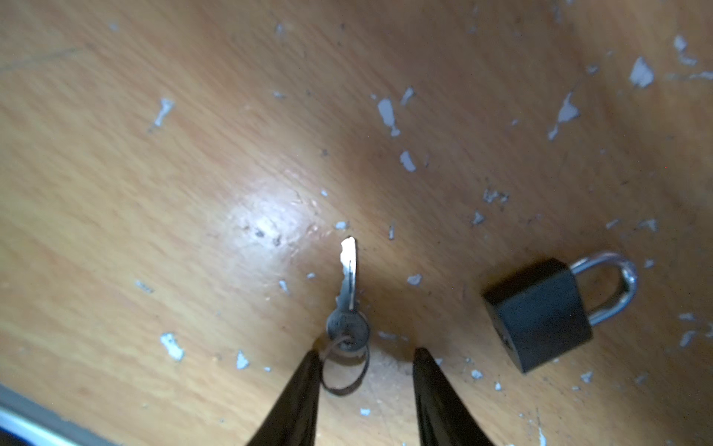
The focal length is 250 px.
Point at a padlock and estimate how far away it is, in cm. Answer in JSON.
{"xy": [543, 322], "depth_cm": 8.5}
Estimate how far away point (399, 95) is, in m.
0.078
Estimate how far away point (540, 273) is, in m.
0.088
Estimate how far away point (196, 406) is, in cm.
9.9
